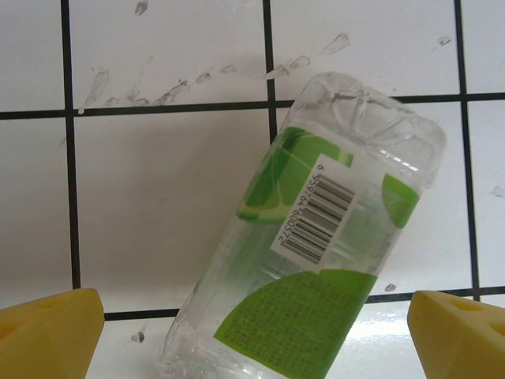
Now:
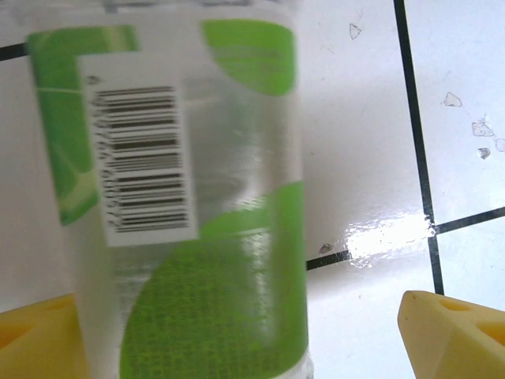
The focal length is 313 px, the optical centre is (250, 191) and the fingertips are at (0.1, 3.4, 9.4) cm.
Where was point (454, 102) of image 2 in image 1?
[501, 193]
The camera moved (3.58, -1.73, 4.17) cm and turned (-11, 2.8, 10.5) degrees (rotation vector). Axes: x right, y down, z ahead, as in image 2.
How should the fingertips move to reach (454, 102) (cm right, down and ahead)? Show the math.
In image 1: (501, 193)
Lens distortion: too large to triangulate
Estimated depth ~ 12.0 cm
Right of the camera = (x - centre x) * depth / focal length = (454 - 250) * 12.0 / 313 = 7.8 cm
Down from the camera = (y - centre y) * depth / focal length = (102 - 191) * 12.0 / 313 = -3.4 cm
From the fingertips = (right, down, depth) - fingertips = (7.8, -3.4, 12.0) - (0.1, 3.4, 9.4) = (7.7, -6.8, 2.6) cm
If I closed now, would that point be between the fingertips? no
